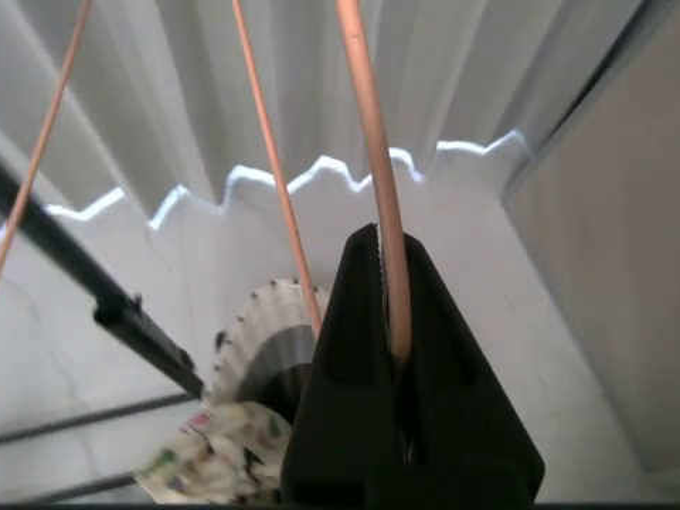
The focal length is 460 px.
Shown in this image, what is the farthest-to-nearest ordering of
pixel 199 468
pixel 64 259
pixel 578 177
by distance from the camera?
pixel 578 177 > pixel 199 468 > pixel 64 259

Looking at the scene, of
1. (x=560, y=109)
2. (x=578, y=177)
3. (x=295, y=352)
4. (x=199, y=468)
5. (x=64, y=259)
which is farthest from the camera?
(x=560, y=109)

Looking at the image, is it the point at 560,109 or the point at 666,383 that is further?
the point at 560,109

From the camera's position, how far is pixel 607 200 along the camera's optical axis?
40.59 inches

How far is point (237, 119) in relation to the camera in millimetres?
1065

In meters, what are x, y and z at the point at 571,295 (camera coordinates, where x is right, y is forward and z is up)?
(0.599, 1.169, -0.104)

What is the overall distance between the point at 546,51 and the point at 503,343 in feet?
2.437

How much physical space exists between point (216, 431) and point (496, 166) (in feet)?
3.796

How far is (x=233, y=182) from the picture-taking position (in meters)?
1.283

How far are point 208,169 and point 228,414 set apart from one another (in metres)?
0.675

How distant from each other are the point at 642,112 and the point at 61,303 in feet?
4.571

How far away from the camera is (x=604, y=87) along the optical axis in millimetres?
1008

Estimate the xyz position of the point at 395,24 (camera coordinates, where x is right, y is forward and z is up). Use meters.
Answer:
(0.113, 0.913, 0.464)

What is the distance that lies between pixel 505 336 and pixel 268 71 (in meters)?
0.856

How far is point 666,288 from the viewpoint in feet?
3.040

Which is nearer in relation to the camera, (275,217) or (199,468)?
(199,468)

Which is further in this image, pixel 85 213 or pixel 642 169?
pixel 85 213

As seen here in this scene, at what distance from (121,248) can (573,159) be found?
3.857 ft

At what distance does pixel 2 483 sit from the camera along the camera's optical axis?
959mm

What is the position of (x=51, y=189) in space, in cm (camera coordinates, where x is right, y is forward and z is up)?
(-71.3, 112.3, 16.3)

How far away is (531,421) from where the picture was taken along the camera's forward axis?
3.560 feet

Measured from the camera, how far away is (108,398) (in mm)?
1048

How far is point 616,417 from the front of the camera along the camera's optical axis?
109.7 centimetres
